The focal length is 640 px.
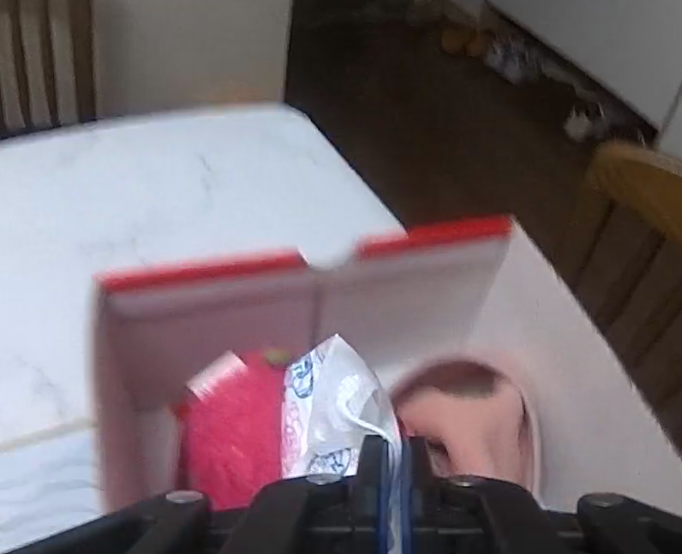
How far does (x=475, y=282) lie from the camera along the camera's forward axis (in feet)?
1.072

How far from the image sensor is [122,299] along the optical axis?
0.256m

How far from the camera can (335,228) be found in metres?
0.451

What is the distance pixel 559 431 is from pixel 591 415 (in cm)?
2.6

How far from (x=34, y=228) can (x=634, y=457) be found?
39.9 centimetres

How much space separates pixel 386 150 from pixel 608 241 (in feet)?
4.198

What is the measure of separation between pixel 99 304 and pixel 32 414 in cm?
12.4

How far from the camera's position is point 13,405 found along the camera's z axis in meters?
0.322

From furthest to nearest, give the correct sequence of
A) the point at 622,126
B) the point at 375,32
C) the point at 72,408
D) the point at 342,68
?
the point at 375,32
the point at 342,68
the point at 622,126
the point at 72,408

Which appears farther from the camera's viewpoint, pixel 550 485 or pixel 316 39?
pixel 316 39

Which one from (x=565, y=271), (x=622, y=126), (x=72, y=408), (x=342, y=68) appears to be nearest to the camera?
(x=72, y=408)

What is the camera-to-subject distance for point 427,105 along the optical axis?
2.064 metres

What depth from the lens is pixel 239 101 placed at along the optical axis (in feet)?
4.356

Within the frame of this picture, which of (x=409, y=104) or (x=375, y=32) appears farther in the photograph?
(x=375, y=32)

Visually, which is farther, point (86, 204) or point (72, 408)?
point (86, 204)

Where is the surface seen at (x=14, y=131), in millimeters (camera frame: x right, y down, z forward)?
(-586, -261, 1021)

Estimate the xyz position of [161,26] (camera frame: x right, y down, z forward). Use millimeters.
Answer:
(-347, -473, 1121)

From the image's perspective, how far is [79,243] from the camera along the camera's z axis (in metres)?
0.413

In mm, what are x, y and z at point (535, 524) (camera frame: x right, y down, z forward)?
(28, 36, 85)

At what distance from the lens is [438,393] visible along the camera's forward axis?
28.6 centimetres

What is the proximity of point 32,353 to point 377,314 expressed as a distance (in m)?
0.205

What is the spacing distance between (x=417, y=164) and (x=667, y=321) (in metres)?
1.277

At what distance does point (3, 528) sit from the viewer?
0.273 meters
